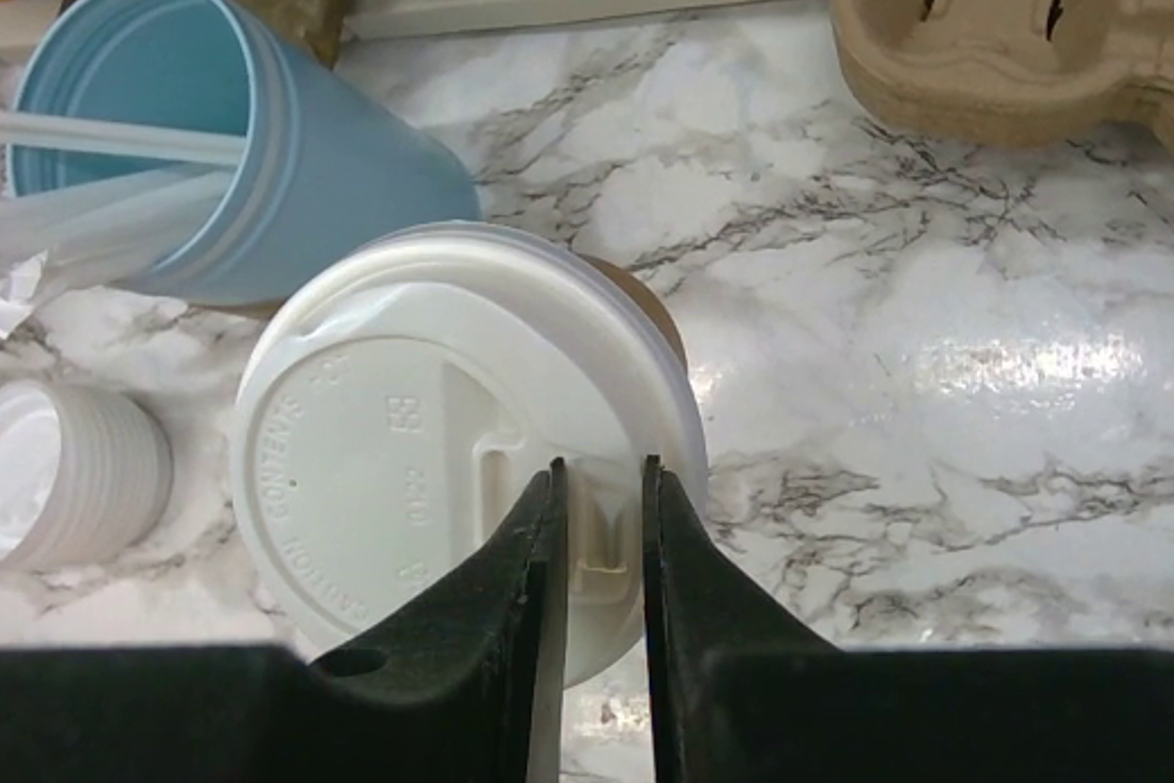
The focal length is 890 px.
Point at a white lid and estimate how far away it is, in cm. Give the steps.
Location: (462, 356)
Edge pixels: (239, 411), (704, 480)
Size in pixels = √((704 - 239)² + (480 - 411)²) = 470 px
Actual size ≈ 8.3 cm
Depth = focal length · actual size / size in pixels = 890 · 8.3 / 470 = 15.7 cm
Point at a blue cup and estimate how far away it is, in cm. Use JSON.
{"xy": [154, 46], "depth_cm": 32.9}
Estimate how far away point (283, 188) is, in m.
0.296
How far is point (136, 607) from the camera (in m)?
0.463
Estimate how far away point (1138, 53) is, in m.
0.284
